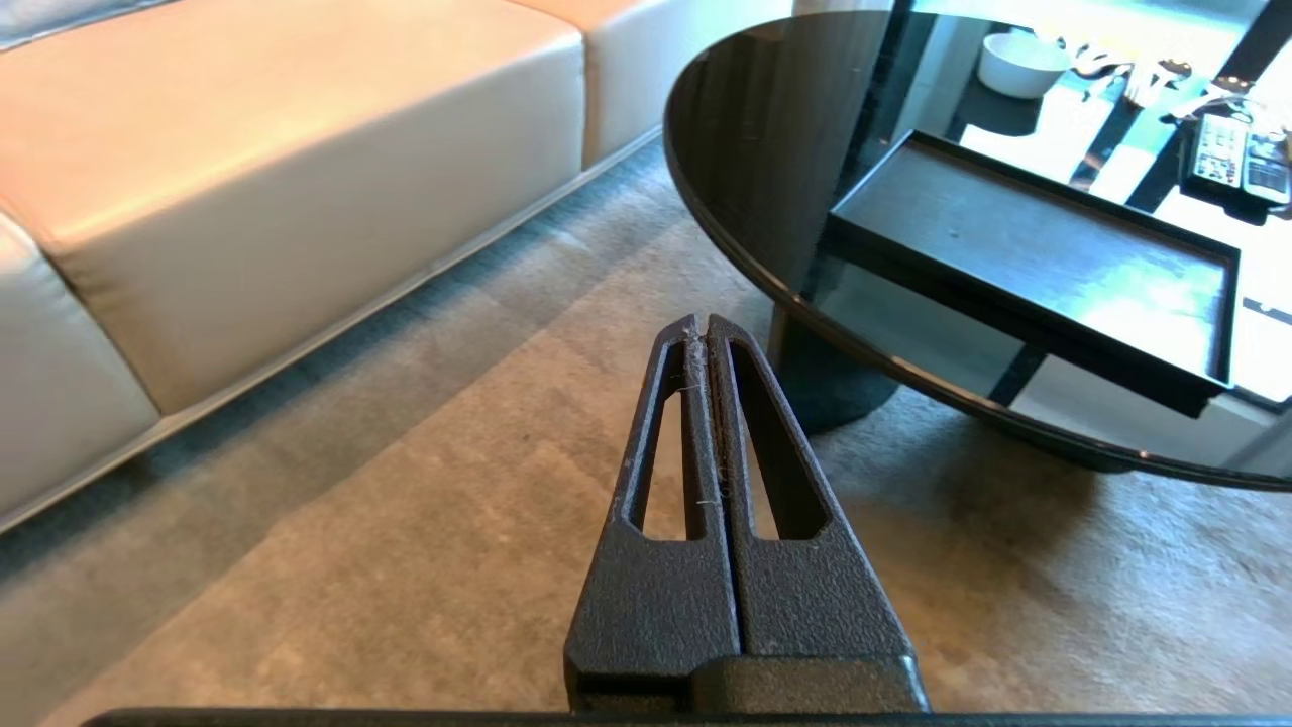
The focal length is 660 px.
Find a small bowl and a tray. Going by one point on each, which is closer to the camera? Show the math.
Small bowl: pixel (1025, 62), depth: about 94.6 cm
Tray: pixel (1087, 279), depth: about 61.6 cm
Depths: 61.6 < 94.6
Closer: tray
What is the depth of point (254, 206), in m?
0.727
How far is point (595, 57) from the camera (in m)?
1.125
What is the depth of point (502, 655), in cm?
78.1
